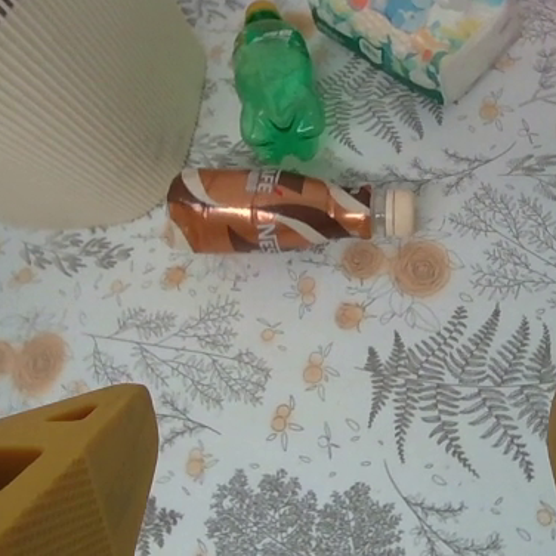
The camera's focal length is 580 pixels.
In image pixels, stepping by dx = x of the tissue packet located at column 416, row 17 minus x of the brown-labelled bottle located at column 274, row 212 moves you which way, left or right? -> right
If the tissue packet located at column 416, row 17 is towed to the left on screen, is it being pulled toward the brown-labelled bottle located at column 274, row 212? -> yes
